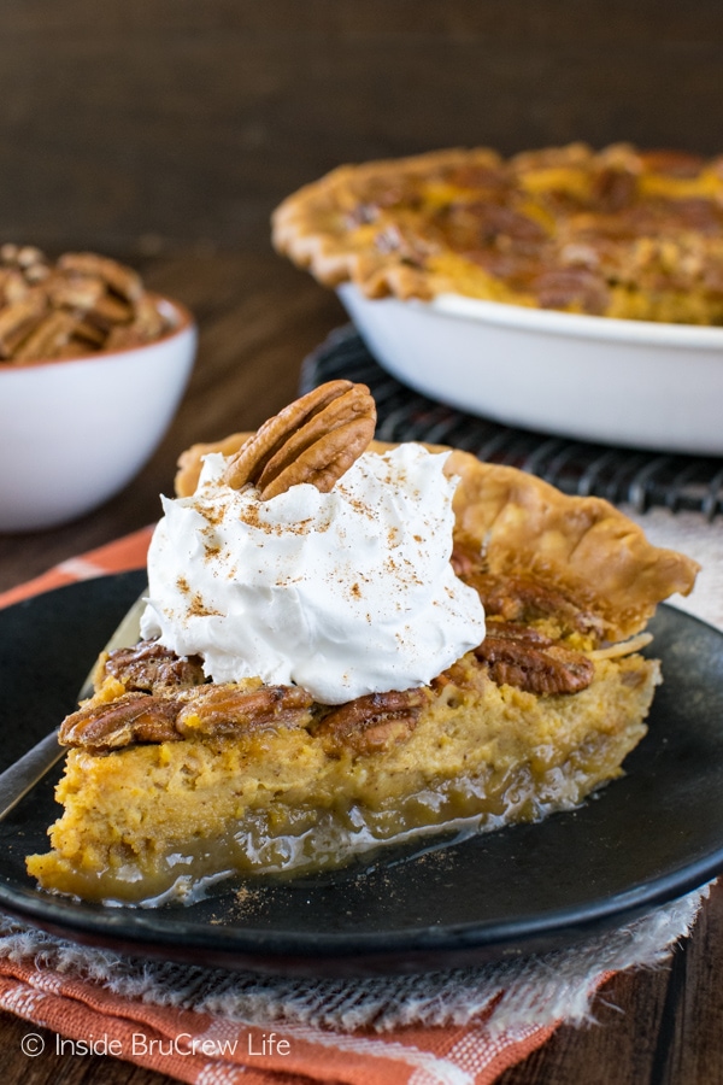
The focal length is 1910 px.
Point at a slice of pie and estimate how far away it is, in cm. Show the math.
Position in the image: (375, 743)
Edges: (28, 858), (679, 555)
Span in the image = √((679 - 28)² + (858 - 555)²) = 718 px
Real span ≈ 10.8 cm
Distance from the camera = focal length × real span / span in the image = 1910 × 10.8 / 718 = 28.7 cm
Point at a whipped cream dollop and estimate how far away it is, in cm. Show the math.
Position in the image: (317, 579)
Edges: (148, 581), (471, 588)
Span in the image = √((471 - 148)² + (588 - 581)²) = 323 px
Real span ≈ 4.8 cm
Distance from the camera = focal length × real span / span in the image = 1910 × 4.8 / 323 = 28.4 cm
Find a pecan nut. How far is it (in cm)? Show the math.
Position in the image: (307, 441)
Edges: (231, 486), (372, 402)
Span in the image = √((372 - 231)² + (486 - 402)²) = 164 px
Real span ≈ 2.5 cm
Distance from the camera = focal length × real span / span in the image = 1910 × 2.5 / 164 = 29.1 cm
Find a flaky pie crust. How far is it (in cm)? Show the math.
Position in the image: (540, 538)
Edges: (186, 451), (692, 585)
Span in the image = √((692 - 186)² + (585 - 451)²) = 523 px
Real span ≈ 9.0 cm
Distance from the camera = focal length × real span / span in the image = 1910 × 9.0 / 523 = 32.9 cm
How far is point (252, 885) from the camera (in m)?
0.270
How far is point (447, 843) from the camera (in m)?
0.281
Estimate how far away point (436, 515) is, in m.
0.297
